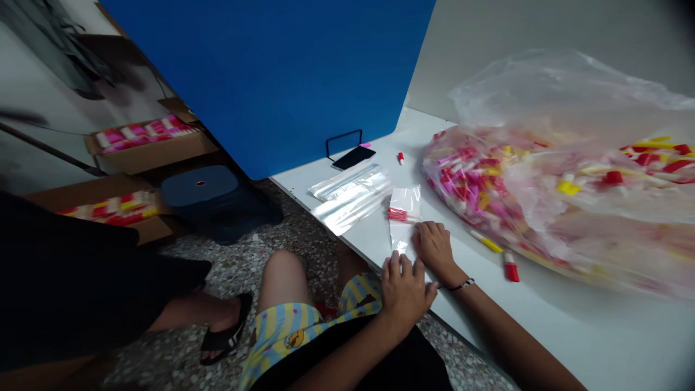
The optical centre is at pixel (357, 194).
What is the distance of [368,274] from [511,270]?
341mm

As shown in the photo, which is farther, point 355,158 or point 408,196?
point 355,158

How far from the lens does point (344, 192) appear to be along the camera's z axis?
44.5 centimetres

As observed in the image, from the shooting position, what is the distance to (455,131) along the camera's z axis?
54.2 centimetres

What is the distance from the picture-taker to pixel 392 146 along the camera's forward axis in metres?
0.648

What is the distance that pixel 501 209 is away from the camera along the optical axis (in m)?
0.356

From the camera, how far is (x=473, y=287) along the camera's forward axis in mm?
297

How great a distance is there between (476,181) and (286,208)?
3.518 feet

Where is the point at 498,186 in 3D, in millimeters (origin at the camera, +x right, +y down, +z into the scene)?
(288, -22, 349)

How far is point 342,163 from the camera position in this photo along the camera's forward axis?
1.823 ft

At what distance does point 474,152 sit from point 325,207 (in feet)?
1.332

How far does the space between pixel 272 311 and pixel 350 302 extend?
7.12 inches

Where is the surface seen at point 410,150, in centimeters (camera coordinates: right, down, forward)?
(19.8, -22.1, 64.4)

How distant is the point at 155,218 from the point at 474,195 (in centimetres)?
124.7

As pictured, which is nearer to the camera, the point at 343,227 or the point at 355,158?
the point at 343,227

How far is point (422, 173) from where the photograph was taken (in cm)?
54.4

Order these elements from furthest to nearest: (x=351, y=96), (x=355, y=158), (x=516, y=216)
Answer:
(x=355, y=158), (x=351, y=96), (x=516, y=216)

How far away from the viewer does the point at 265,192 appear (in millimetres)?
1196

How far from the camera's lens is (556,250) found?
0.982 ft

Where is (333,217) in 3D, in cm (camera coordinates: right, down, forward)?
(-5.8, 7.0, 39.0)

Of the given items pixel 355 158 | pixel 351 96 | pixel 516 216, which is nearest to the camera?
pixel 516 216

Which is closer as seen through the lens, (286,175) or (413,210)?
(413,210)

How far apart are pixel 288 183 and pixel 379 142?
1.332 ft
